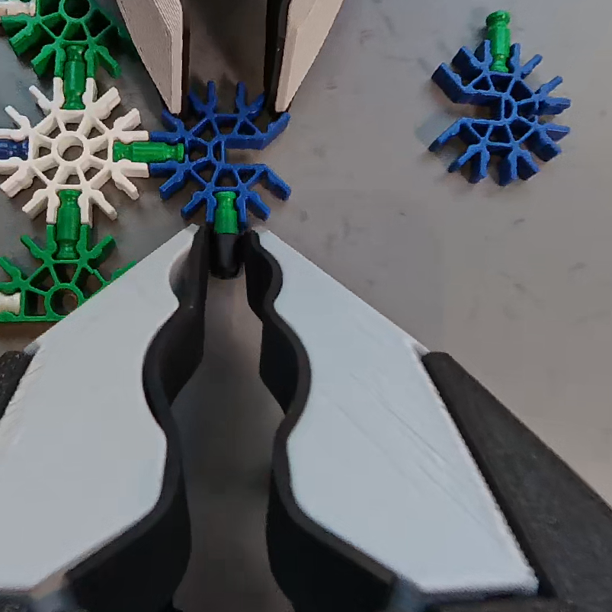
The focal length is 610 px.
what depth is the short green rod at (226, 210) at
Use a full sentence.

In camera coordinates, the short green rod at (226, 210) has a depth of 14.8 cm.

Report the depth value at the small black cap at (224, 255). Use a full sentence.

The distance from the camera to the small black cap at (224, 255) is 14.8 cm.

Checking: how far is pixel (606, 405) from my camera right now? Use a full sentence.

Seen from the camera, pixel (606, 405) lies at a depth of 16.6 cm.

What's the z-distance of pixel (293, 11) from the camera? Tell me briefly.

The z-distance from the camera to pixel (293, 11) is 13.5 cm.

Can you see whether pixel (549, 98) or pixel (235, 538) is farther from the camera? Use a full sentence.

Of pixel (549, 98) and pixel (235, 538), the more remote from the camera is pixel (549, 98).

Distance between the short green rod at (226, 210) and pixel (567, 152) please
Use a full sentence.

The distance separating the short green rod at (226, 210) and pixel (567, 152) is roughly 9.4 cm.

Give the depth of pixel (327, 456) relative to the camera. Tell me briefly.

In camera coordinates, pixel (327, 456) has a depth of 8.0 cm.

Find the depth of pixel (306, 132). Use a full sentence.

As far as I can tell, pixel (306, 132) is 16.1 cm from the camera.

